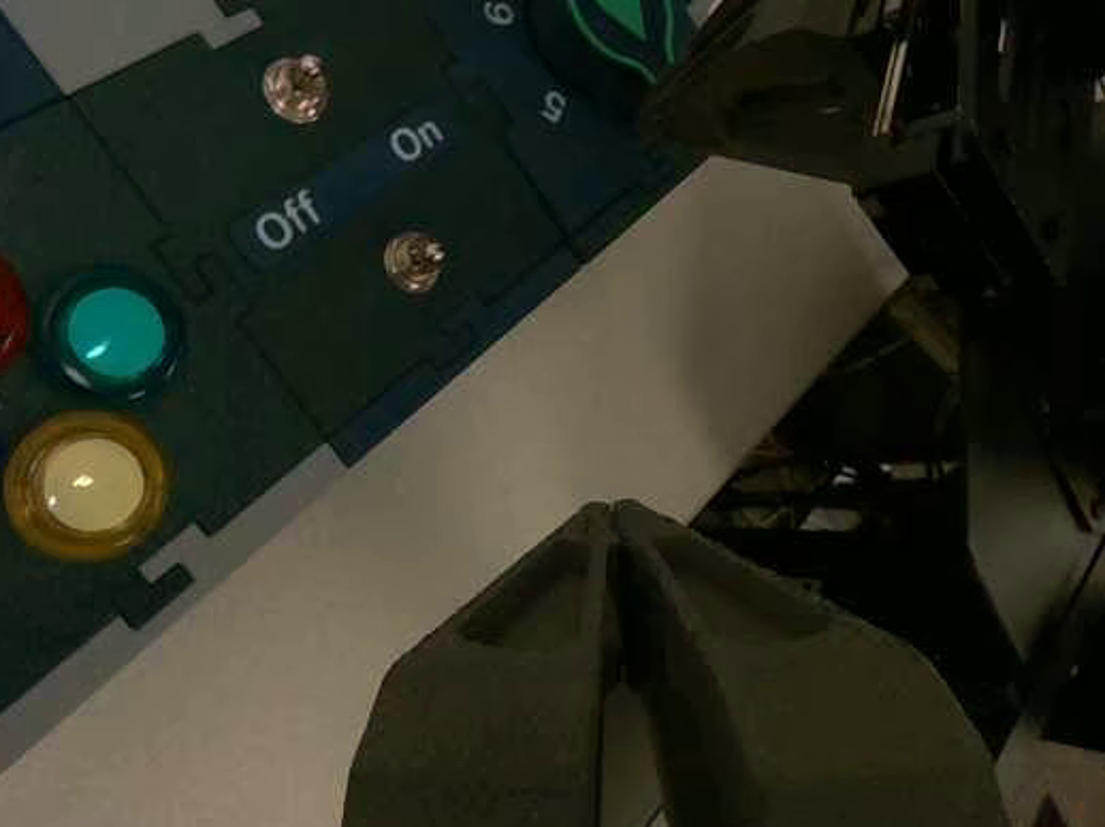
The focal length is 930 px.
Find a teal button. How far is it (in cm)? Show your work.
Location: (118, 331)
Edges: (116, 288), (116, 380)
Apparent size = 380 - 288 = 92 px
True size ~ 2.1 cm
Depth = focal length * true size / apparent size = 930 * 2.1 / 92 = 21.2 cm
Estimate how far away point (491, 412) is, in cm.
36.9
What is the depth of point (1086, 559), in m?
0.415
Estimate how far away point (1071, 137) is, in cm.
19.5
